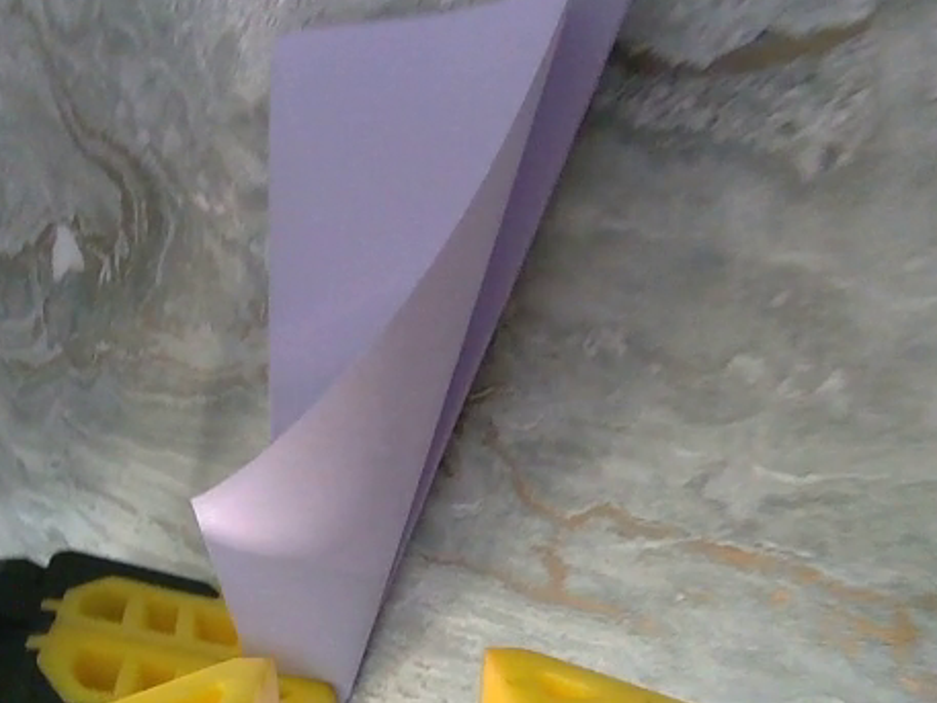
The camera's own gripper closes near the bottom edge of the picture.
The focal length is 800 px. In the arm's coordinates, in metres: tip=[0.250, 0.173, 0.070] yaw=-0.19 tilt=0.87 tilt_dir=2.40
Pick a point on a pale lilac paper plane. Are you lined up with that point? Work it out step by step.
Pale lilac paper plane: pixel (421, 132)
Spot straight below the gripper: (618, 589)
Error right in the image ≈ -0.035 m
Error up in the image ≈ 0.081 m
Image right, in the arm's axes = (cos(yaw), sin(yaw)) = (cos(-0.19), sin(-0.19)) = (0.982, -0.189)
Image up, in the arm's axes = (-sin(yaw), cos(yaw)) = (0.189, 0.982)
Move = error right · image right + error up · image up = -0.035 · (0.982, -0.189) + 0.081 · (0.189, 0.982) = (-0.019, 0.086) m
Target = tip + move = (0.250, 0.173) + (-0.019, 0.086) = (0.231, 0.259) m
Distance to move = √((-0.019)² + 0.086²) = 0.088 m
Lined up (within 0.02 m)? 0.088 ≥ 0.02, so no
